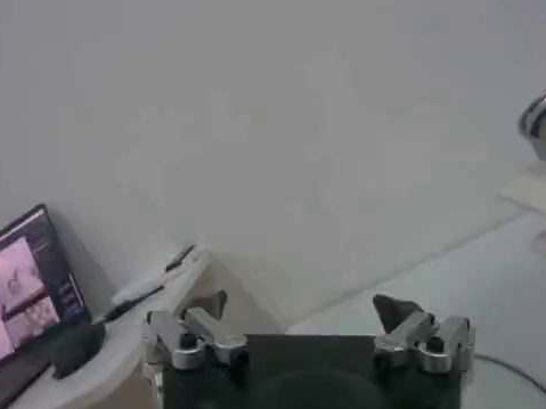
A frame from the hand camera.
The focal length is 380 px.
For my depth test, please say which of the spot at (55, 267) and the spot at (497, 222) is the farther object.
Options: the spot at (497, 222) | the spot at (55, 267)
the spot at (55, 267)
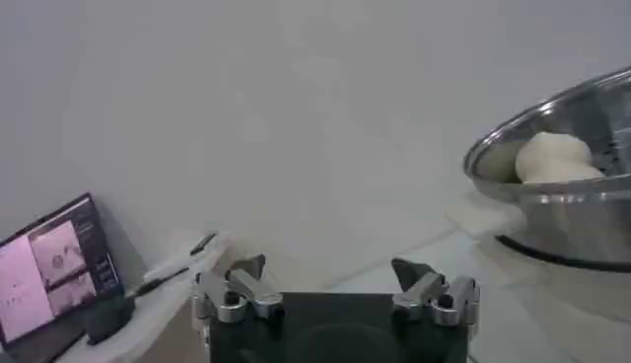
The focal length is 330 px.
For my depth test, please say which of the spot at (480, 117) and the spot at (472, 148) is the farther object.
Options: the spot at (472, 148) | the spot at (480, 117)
the spot at (480, 117)
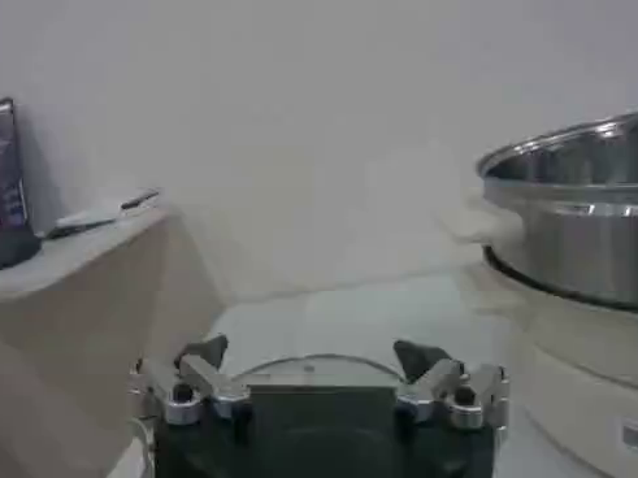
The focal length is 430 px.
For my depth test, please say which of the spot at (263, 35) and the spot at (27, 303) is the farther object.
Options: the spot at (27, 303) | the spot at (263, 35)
the spot at (27, 303)
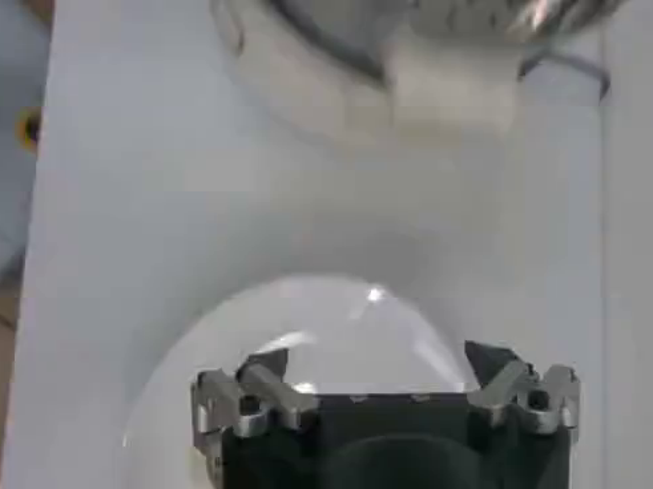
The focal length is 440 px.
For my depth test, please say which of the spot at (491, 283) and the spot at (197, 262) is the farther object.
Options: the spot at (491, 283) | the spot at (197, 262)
the spot at (491, 283)
